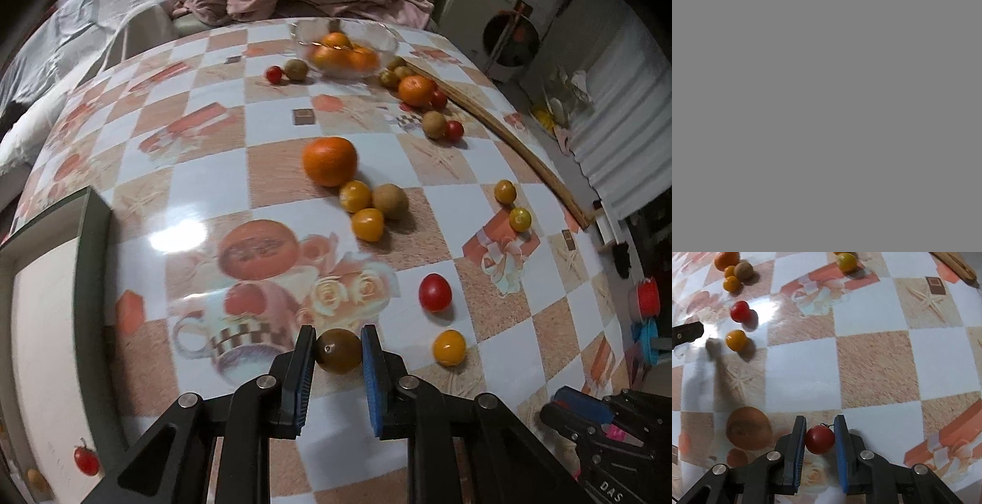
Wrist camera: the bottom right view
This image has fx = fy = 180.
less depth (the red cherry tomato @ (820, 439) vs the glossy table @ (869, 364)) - the red cherry tomato
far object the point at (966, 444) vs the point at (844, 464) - the point at (966, 444)
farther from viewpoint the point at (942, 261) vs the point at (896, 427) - the point at (942, 261)
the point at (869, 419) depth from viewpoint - 13.7cm
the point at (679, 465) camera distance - 15.1cm
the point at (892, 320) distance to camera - 15.0cm
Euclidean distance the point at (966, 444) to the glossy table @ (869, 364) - 11.6cm
